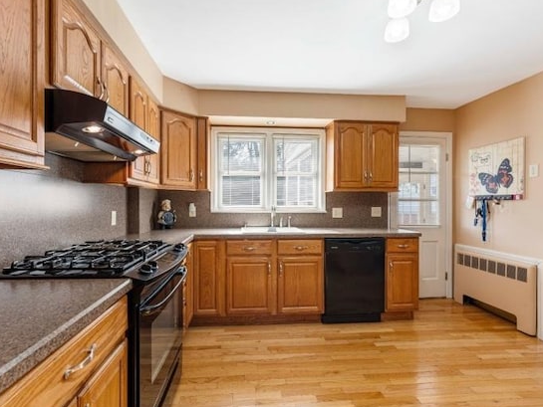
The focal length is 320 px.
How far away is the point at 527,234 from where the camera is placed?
3.08 metres

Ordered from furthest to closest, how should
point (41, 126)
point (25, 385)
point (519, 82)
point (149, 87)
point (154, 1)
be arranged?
1. point (519, 82)
2. point (149, 87)
3. point (154, 1)
4. point (41, 126)
5. point (25, 385)

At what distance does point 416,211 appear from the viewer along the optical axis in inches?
158

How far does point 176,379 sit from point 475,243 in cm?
344

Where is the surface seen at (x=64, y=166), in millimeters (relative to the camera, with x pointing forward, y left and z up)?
(1929, 1282, 228)

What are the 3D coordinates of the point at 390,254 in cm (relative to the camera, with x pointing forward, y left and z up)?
(329, -120, -52)

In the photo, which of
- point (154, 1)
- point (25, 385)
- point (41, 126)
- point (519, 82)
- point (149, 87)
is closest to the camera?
point (25, 385)

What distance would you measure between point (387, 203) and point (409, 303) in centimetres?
119

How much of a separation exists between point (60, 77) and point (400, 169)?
3.67 meters

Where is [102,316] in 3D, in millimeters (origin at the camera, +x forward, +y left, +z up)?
(1043, 563, -377)

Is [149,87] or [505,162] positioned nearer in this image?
[149,87]

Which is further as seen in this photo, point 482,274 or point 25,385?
point 482,274

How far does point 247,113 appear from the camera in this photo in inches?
133

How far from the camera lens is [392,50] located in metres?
2.52

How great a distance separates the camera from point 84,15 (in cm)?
154

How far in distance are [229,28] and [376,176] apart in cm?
218

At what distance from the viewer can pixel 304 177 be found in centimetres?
387

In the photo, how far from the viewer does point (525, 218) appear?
3.10 meters

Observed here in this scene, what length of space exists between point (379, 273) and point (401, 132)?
71.1 inches

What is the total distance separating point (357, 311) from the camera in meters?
3.25

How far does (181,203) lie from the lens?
3.62m

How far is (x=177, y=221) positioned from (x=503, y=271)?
11.3ft

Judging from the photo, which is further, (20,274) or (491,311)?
(491,311)
